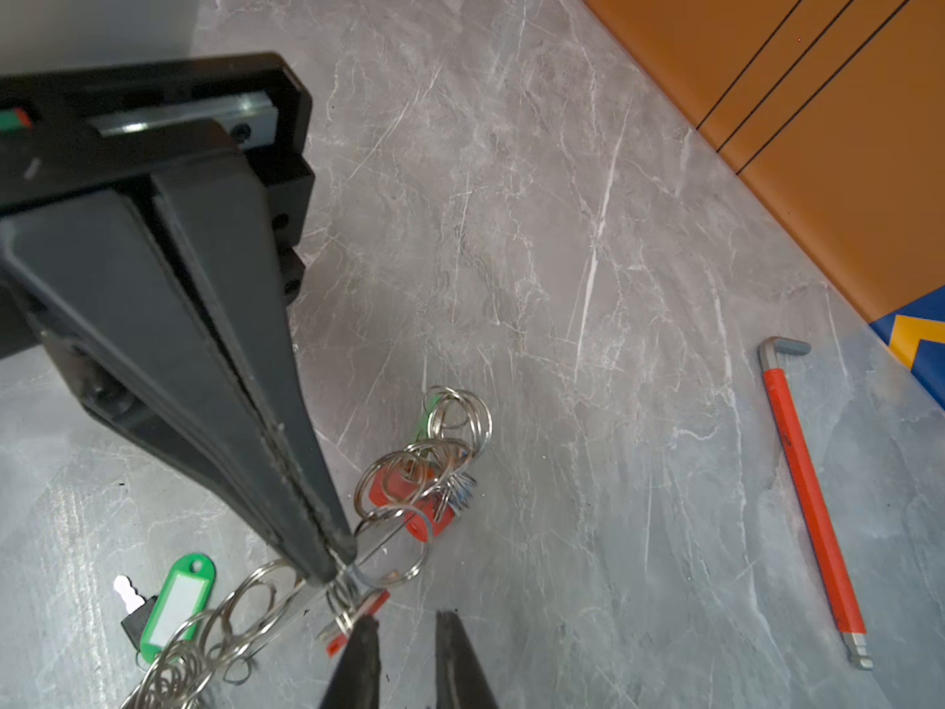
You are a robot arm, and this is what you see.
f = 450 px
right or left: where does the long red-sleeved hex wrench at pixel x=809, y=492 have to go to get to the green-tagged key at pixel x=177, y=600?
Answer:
left
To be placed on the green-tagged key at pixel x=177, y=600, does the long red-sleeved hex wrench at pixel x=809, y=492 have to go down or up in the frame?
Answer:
down
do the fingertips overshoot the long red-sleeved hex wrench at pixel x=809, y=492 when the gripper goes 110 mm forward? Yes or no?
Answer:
no
